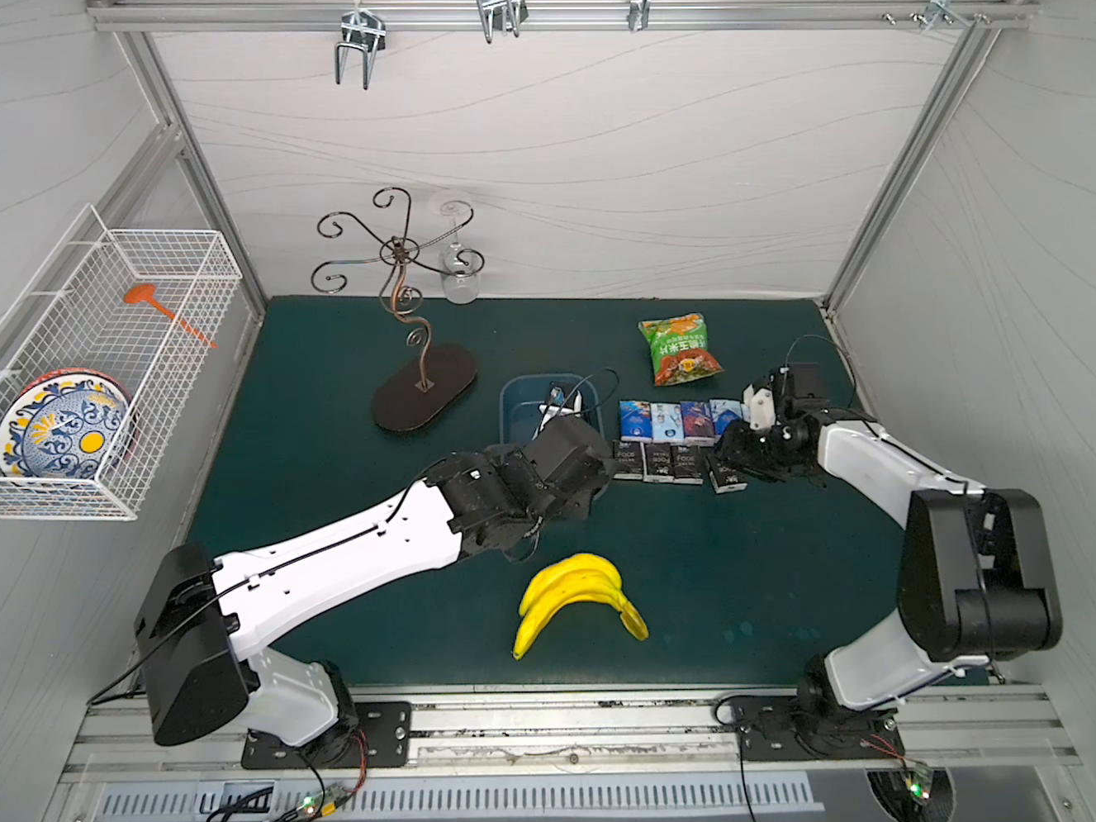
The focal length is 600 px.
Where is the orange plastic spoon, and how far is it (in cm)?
(144, 292), 79.8 cm
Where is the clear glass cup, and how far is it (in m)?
(459, 285), 1.014 m
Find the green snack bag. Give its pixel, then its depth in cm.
(680, 349), 109.9 cm
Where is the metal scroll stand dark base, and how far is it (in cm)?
(400, 249), 86.2 cm
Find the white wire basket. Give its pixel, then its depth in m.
(80, 396), 0.631 m
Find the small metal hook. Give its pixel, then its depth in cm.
(638, 7), 80.1 cm
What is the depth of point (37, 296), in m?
0.690
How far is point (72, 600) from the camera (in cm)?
72.7
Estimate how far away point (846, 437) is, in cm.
63.9
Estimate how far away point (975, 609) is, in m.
0.463
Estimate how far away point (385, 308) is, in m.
0.783
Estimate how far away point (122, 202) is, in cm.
80.9
